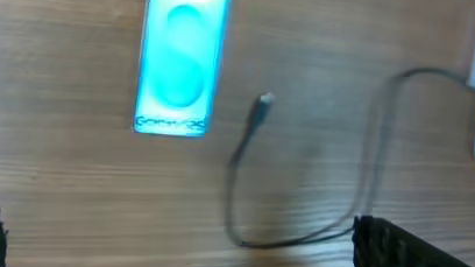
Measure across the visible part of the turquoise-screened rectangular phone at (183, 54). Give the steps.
Actual span ≈ 7.3 cm
Edges: (142, 47), (219, 60)
Span in the image = √((219 − 142)² + (60 − 47)²) = 78 px
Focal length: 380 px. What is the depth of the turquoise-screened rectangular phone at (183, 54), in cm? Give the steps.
Depth = focal length × actual span ÷ span in the image = 380 × 7.3 ÷ 78 = 35.6 cm
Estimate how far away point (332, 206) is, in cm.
43.1
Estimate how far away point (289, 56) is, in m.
0.380
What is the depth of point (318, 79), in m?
0.394
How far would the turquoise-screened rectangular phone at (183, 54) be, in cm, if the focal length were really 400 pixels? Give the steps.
Depth = focal length × actual span ÷ span in the image = 400 × 7.3 ÷ 78 = 37.4 cm
